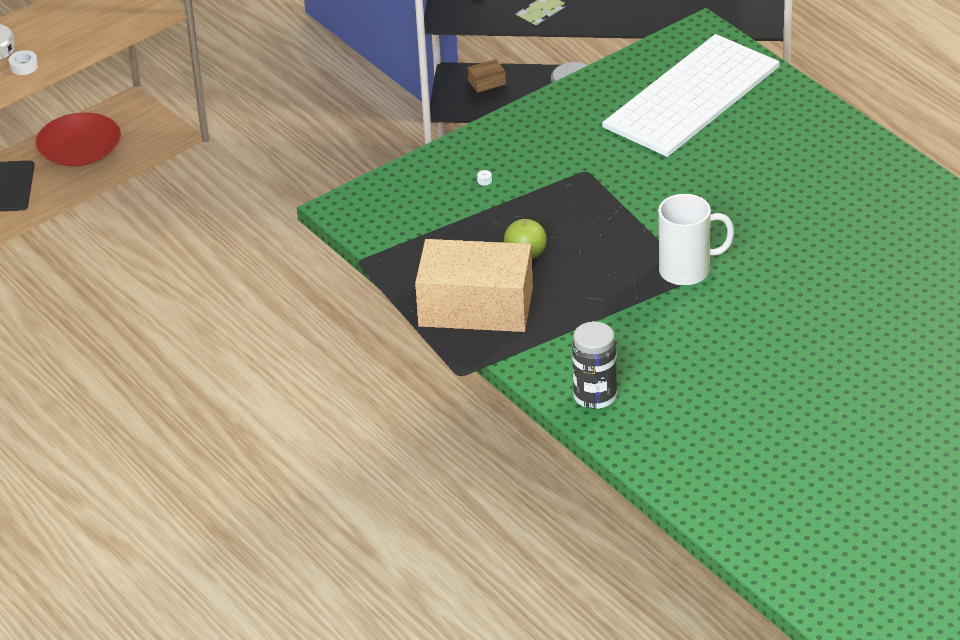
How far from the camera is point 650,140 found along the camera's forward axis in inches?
187.65

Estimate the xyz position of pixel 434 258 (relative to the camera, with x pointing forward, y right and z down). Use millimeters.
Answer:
(4452, -67, -91)

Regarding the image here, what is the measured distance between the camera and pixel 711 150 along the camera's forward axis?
15.626 feet

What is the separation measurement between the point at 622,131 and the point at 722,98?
7.06 inches

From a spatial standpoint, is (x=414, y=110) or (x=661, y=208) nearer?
(x=661, y=208)

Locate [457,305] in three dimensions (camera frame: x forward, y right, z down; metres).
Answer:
(4.430, -0.033, -0.021)

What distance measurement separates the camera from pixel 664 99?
15.900 feet

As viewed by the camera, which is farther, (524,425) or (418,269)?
(524,425)

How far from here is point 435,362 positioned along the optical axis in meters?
5.447

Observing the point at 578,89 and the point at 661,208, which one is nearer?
the point at 661,208

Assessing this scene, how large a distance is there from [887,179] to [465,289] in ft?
2.405

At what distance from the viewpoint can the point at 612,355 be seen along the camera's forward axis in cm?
425.9

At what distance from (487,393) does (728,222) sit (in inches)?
39.27

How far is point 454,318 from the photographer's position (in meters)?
4.448

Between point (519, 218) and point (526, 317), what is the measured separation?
0.247 metres

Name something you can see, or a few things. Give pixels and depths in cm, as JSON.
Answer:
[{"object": "keyboard", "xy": [691, 95], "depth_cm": 484.7}, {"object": "box", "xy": [474, 285], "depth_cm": 440.1}]

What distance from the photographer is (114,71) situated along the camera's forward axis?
6.173m

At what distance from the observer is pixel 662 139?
476.2 centimetres
